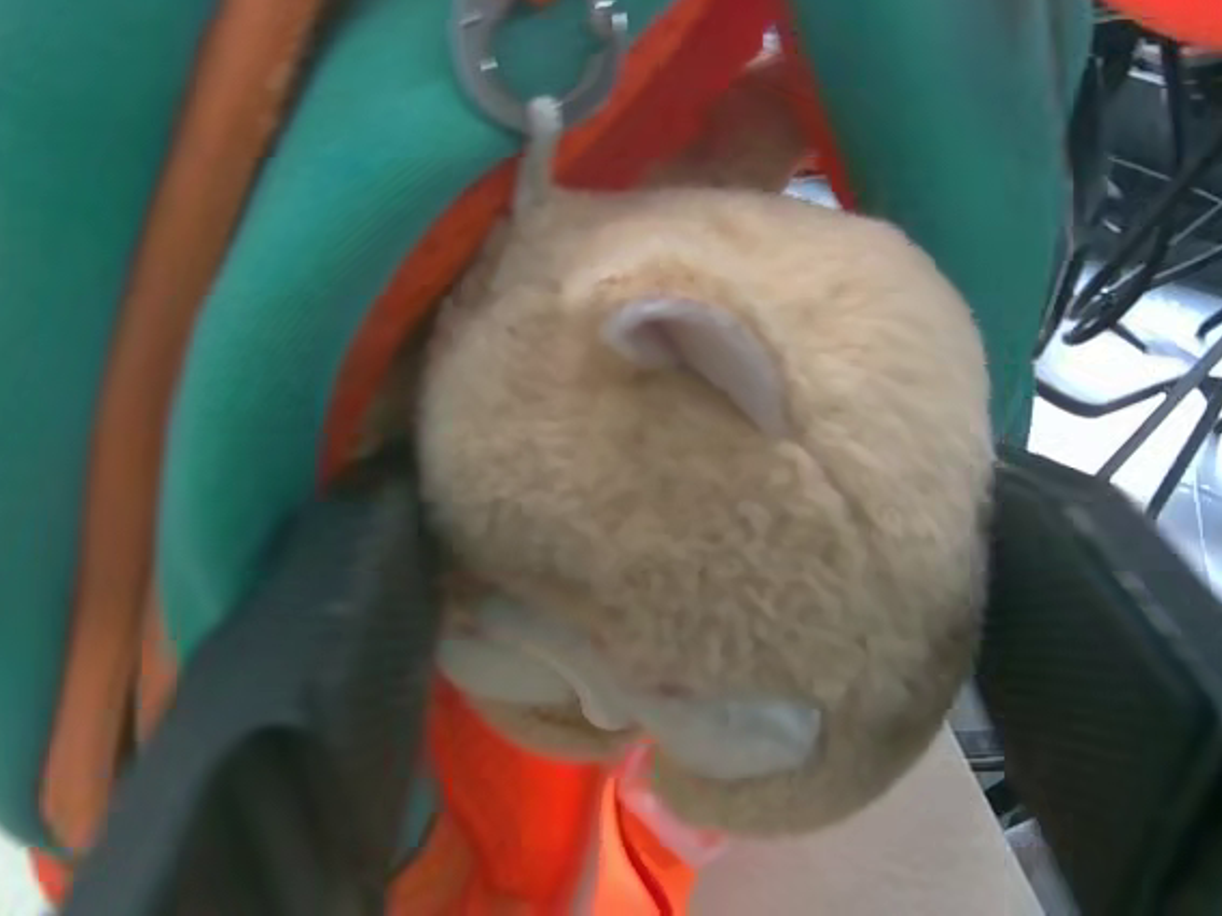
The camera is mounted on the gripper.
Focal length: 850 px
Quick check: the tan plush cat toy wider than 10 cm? No
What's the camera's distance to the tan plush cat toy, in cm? 7.1 cm
